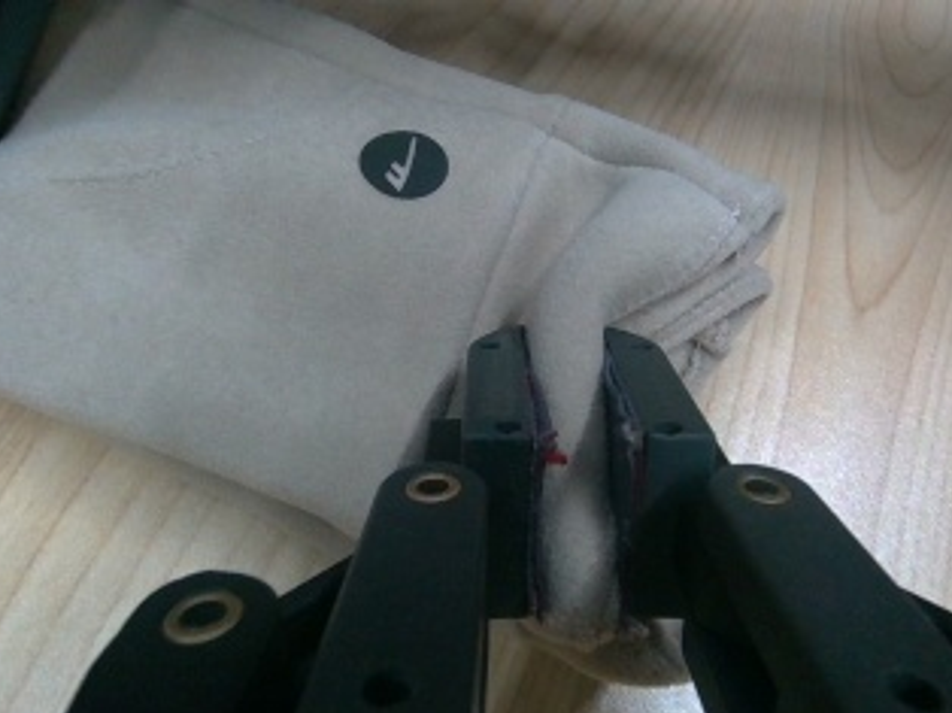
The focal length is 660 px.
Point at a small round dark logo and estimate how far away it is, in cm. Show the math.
Location: (401, 159)
Endpoints: (362, 165), (447, 165)
Apparent size = 447 - 362 = 85 px
True size ≈ 1.8 cm
Depth = focal length * true size / apparent size = 660 * 1.8 / 85 = 14.0 cm
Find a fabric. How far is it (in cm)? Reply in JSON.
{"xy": [204, 274], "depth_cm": 11.9}
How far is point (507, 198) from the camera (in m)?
0.14
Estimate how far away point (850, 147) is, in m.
0.16
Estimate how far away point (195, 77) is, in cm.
14.7
